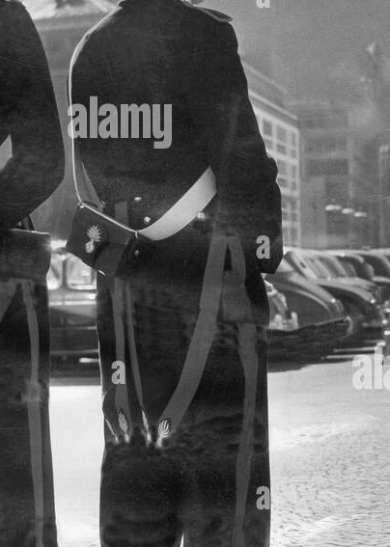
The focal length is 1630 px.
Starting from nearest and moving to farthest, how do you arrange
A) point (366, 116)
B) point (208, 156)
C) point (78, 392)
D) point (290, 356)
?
point (208, 156), point (366, 116), point (78, 392), point (290, 356)

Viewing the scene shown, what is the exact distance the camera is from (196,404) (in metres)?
3.79

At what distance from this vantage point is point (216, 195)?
3.75 meters

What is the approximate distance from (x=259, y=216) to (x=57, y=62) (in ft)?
2.51

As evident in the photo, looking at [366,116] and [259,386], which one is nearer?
[259,386]

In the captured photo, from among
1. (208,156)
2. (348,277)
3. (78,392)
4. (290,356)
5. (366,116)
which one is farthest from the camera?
(348,277)

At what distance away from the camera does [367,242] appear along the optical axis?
27.8 ft

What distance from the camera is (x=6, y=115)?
397cm

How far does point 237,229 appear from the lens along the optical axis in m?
3.74

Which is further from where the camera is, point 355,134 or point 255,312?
point 355,134

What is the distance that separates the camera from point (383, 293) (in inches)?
923

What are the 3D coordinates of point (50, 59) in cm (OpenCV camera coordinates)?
(-37, -55, 416)

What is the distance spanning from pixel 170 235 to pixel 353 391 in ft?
33.2

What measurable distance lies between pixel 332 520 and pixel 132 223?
354cm

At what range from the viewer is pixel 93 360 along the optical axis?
12.4m

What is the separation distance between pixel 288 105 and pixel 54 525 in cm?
132

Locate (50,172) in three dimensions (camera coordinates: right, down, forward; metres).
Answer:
(-0.35, -0.25, 3.99)

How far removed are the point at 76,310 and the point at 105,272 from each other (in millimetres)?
7267

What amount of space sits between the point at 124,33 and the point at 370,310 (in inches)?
662

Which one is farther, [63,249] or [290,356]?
[290,356]

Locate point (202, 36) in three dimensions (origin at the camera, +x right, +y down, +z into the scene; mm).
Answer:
(17, -553, 3776)

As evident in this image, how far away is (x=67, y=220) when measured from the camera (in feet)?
13.2

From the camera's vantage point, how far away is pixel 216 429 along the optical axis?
12.5 feet
